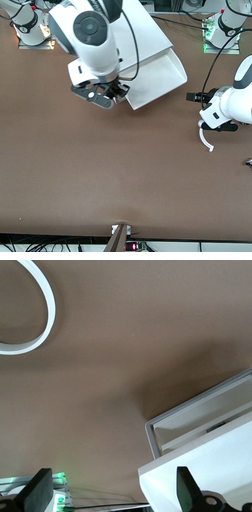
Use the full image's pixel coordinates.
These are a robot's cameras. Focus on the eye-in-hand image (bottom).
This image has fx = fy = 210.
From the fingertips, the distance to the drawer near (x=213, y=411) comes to 383 millimeters.
